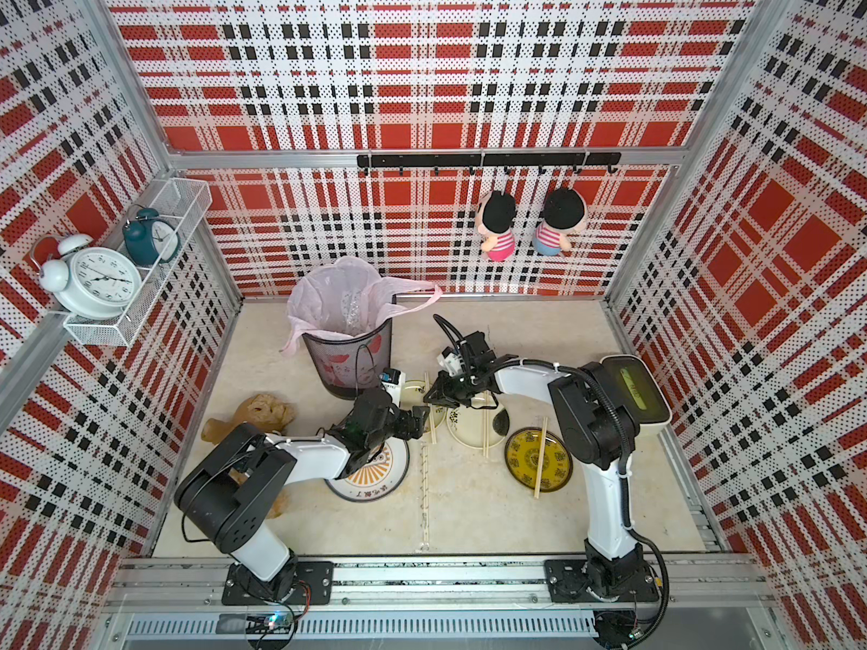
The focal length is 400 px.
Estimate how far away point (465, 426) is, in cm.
94.9
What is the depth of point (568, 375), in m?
0.606
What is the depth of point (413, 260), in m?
1.200
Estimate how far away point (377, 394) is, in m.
0.743
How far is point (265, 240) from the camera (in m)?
1.118
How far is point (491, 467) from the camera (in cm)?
89.9
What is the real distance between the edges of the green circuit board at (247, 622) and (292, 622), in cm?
10.4
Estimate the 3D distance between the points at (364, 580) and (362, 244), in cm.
82.8
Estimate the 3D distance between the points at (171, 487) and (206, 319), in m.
0.442
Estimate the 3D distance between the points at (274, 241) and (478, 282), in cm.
63.3
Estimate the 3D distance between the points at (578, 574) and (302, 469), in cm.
57.4
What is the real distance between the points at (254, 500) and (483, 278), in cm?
98.2
